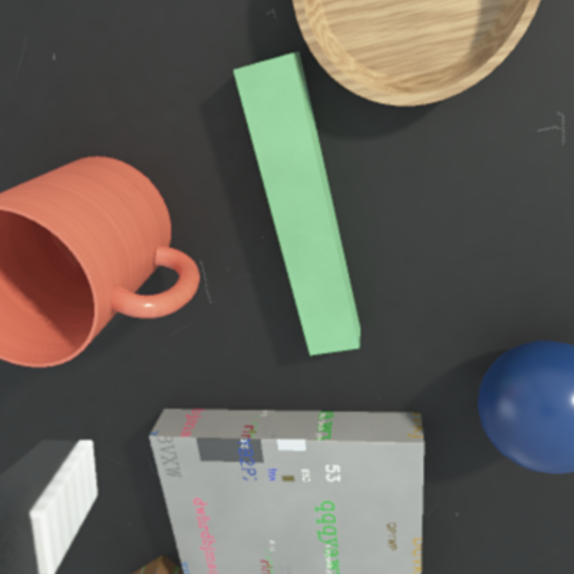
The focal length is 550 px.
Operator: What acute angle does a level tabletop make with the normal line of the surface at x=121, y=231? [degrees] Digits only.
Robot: 0
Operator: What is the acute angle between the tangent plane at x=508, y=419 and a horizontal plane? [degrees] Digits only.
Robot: 49
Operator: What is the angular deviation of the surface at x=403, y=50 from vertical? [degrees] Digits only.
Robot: 90
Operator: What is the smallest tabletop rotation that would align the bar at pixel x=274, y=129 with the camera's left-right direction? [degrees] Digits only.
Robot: 76
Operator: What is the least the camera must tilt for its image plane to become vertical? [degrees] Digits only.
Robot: 64
